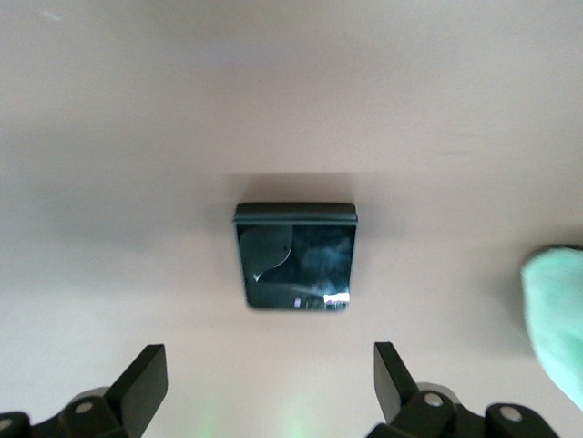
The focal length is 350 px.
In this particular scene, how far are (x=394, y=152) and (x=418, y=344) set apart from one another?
0.178 m

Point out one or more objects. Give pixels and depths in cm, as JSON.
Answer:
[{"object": "phone", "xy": [295, 258], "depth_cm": 21.8}]

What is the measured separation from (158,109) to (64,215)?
0.335 feet

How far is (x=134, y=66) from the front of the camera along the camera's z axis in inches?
6.53

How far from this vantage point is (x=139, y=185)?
0.206 m

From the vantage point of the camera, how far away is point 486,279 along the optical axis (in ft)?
0.796

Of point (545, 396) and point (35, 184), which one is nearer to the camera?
point (35, 184)

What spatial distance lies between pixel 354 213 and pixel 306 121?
0.060m

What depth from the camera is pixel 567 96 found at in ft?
0.550

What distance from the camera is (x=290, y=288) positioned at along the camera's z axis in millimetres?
233

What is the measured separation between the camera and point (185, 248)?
0.234 m

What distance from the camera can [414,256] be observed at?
0.762 ft

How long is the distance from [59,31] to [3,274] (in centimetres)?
19.0

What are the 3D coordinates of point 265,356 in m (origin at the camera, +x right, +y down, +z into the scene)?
(-0.024, 0.118, 0.306)

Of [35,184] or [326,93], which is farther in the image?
[35,184]

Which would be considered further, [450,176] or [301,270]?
[301,270]

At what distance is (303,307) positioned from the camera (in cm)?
24.3

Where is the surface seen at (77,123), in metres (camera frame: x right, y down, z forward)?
(-0.113, -0.051, 0.184)
